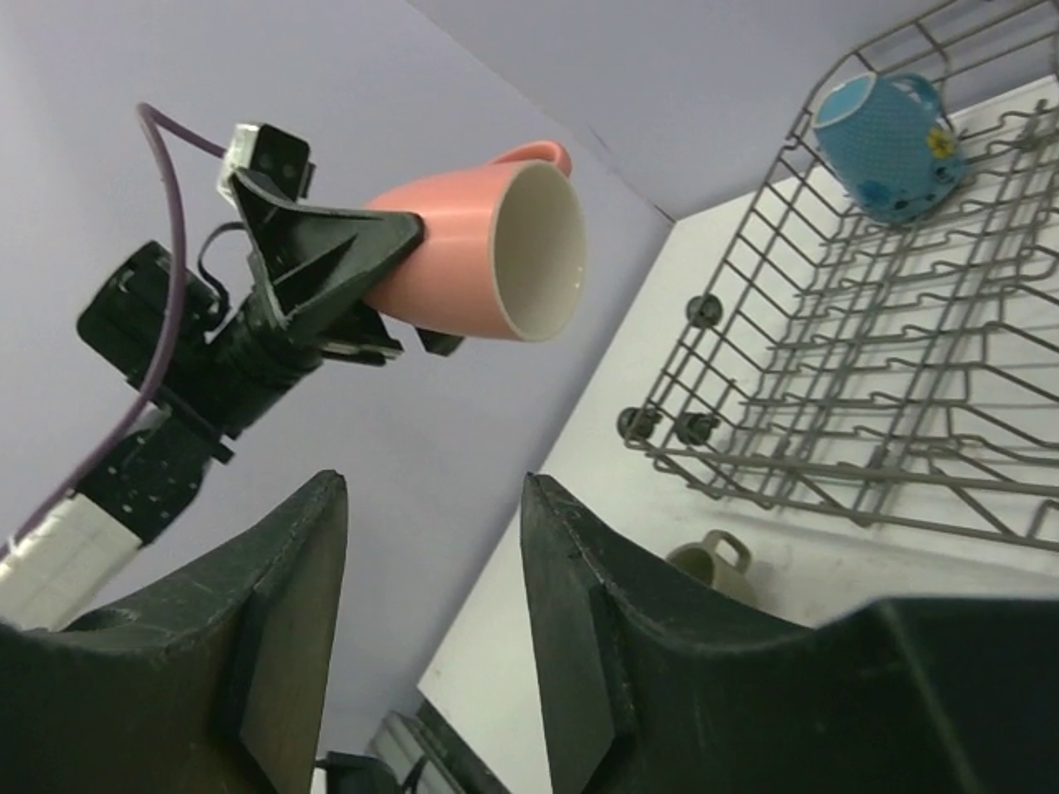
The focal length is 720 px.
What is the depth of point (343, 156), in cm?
86.3
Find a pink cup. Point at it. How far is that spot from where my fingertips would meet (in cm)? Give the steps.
Where the fingertips would meet: pixel (432, 483), depth: about 14.9 cm
Pink cup: pixel (488, 282), depth: about 30.3 cm
Ahead = object depth - fingertip depth = 30.3 - 14.9 = 15.4 cm
Right of the fingertips: about 2.1 cm
Down from the fingertips: about -6.6 cm
Total distance = sqrt(ahead^2 + right^2 + down^2) = sqrt(15.4^2 + 2.1^2 + (-6.6)^2) = 16.9 cm
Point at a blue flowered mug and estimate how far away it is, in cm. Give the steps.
Location: (882, 131)
Opposite edges: (861, 77), (917, 215)
Size in pixels = sqrt((917 - 861)^2 + (215 - 77)^2) = 149 px
Real size: about 11.9 cm
Depth = focal length * real size / size in pixels = 720 * 11.9 / 149 = 57.5 cm
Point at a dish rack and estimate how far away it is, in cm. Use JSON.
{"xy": [892, 389], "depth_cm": 50.6}
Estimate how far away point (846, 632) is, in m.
0.037
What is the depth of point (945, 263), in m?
0.530
